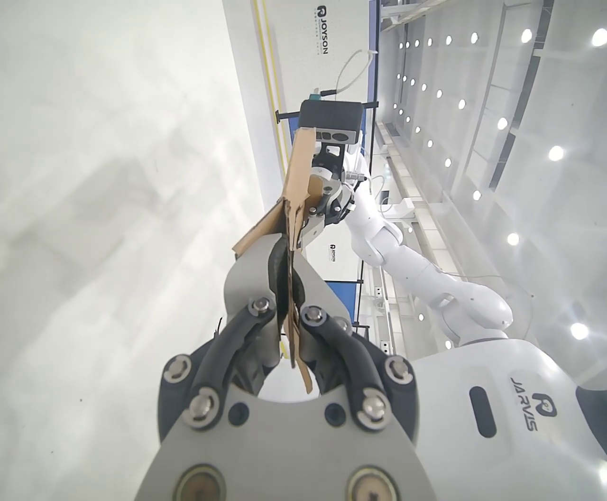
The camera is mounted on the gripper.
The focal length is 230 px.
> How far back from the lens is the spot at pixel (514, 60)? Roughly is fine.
Approximately 322 cm
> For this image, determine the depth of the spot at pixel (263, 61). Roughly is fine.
Approximately 228 cm
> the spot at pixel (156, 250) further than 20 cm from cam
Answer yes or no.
Yes
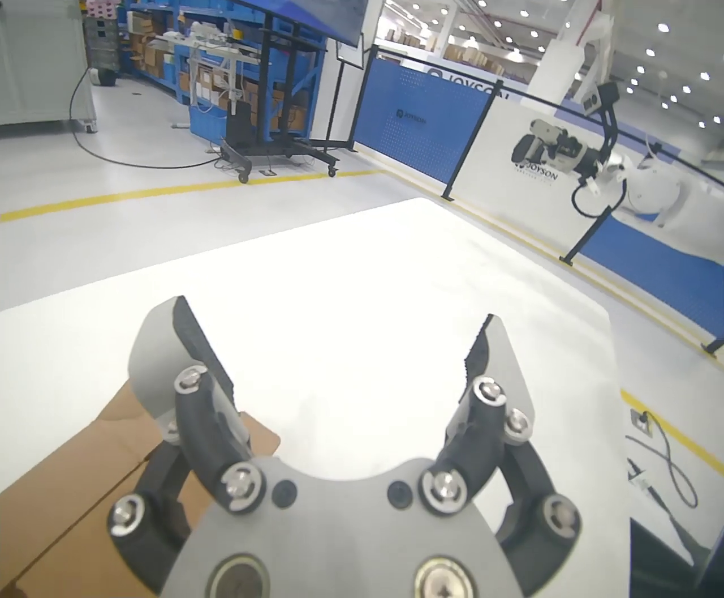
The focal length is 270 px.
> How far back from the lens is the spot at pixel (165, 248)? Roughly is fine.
Approximately 125 cm
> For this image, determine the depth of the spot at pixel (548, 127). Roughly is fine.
Approximately 42 cm
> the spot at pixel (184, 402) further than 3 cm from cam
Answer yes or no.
Yes
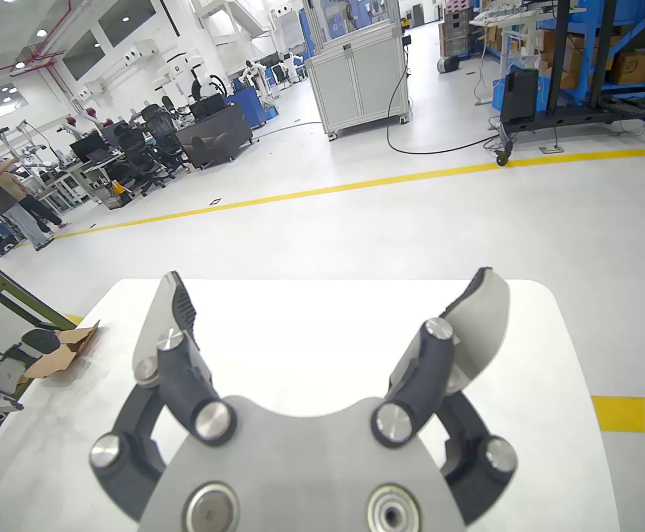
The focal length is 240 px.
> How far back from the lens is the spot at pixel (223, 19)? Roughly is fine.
Approximately 559 cm
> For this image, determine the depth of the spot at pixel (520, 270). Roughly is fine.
Approximately 97 cm
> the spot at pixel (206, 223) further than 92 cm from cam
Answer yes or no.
Yes
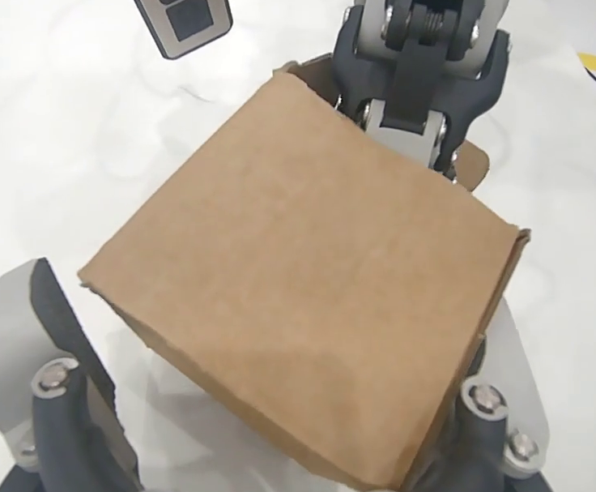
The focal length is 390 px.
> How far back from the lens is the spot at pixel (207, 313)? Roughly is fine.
Approximately 9 cm
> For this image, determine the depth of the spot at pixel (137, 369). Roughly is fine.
Approximately 16 cm
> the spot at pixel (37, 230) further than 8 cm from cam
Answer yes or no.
Yes
